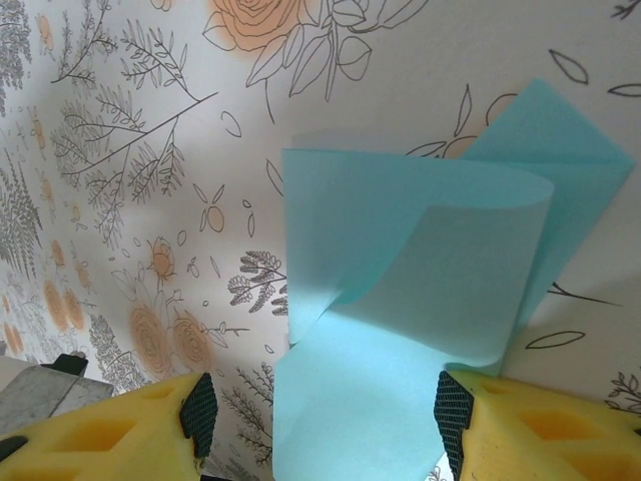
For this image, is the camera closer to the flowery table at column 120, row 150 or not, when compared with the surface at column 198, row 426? no
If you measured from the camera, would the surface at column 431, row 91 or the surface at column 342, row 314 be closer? the surface at column 431, row 91
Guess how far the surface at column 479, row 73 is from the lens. ~7.4 centimetres
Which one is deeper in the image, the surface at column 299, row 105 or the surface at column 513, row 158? the surface at column 299, row 105
